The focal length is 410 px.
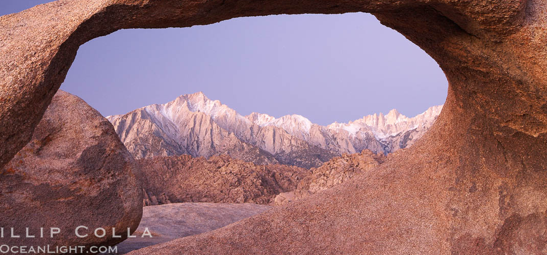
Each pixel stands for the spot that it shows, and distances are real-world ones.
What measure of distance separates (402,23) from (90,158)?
3765 millimetres

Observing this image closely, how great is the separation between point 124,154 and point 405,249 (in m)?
3.41

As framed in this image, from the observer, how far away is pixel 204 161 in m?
17.2

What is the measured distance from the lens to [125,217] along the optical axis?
4.88m

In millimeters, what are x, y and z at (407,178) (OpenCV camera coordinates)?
(1509, 580, 4653)

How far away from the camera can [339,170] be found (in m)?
12.9

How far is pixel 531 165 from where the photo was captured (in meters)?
3.96

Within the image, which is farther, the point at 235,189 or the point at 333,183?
the point at 235,189

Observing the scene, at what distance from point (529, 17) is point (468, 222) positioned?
2041mm

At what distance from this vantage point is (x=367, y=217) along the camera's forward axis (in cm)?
437

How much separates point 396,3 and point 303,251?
2.43 m

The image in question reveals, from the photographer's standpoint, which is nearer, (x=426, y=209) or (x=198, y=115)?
(x=426, y=209)

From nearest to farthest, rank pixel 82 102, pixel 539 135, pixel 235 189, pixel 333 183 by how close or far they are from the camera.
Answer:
pixel 539 135 → pixel 82 102 → pixel 333 183 → pixel 235 189

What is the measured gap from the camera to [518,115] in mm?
3626

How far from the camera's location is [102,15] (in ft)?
9.30

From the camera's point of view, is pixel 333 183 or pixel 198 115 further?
pixel 198 115

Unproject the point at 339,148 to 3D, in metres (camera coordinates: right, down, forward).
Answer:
(5.74, 1.83, 36.05)

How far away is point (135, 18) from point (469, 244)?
356 cm

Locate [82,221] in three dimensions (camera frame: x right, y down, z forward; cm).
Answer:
(-216, 106, 466)

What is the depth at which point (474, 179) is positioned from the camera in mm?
4215

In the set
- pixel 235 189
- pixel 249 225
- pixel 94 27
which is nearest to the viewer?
pixel 94 27

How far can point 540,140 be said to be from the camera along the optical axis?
3709 mm

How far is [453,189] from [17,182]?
4708mm
